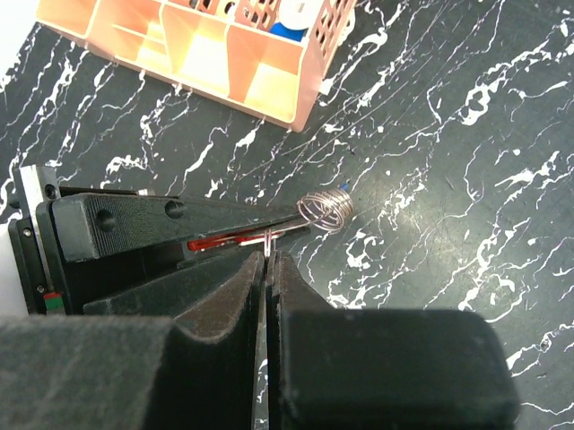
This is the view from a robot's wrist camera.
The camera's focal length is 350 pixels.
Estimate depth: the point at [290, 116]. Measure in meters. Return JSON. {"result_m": 0.406}
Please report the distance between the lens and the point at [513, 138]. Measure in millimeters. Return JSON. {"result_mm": 353}
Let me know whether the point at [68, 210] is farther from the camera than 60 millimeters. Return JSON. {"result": true}
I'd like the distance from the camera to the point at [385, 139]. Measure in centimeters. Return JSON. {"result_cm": 38.5}
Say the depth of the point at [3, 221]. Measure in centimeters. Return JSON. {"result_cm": 52.8}
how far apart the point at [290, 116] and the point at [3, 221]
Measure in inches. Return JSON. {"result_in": 18.4}
